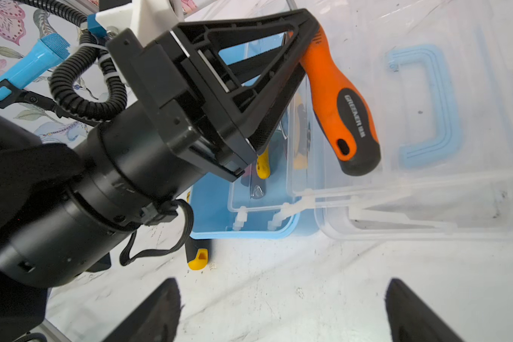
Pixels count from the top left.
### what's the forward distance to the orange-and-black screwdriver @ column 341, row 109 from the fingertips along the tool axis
84 mm.

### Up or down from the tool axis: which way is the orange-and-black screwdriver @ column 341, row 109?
Up.

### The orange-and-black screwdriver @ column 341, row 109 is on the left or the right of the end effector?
Right.

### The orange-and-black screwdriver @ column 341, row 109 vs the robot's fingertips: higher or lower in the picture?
Higher.

